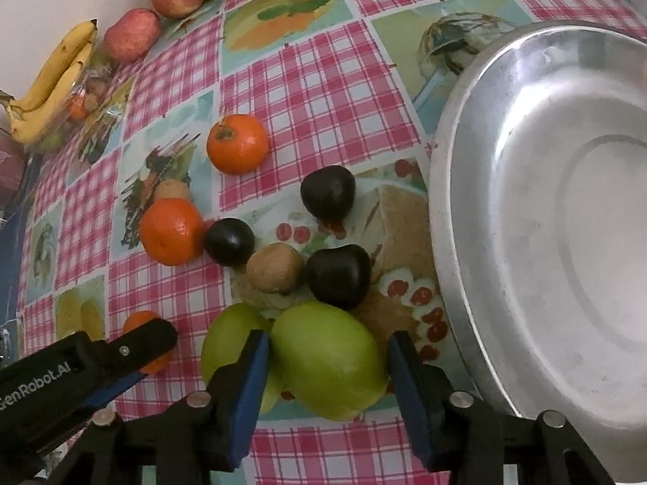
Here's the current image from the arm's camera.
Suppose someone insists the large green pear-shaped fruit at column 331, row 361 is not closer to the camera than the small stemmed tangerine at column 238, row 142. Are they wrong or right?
wrong
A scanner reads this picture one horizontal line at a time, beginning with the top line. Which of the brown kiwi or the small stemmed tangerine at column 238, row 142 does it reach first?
the small stemmed tangerine
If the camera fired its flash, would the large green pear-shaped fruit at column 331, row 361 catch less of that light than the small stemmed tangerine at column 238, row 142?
no
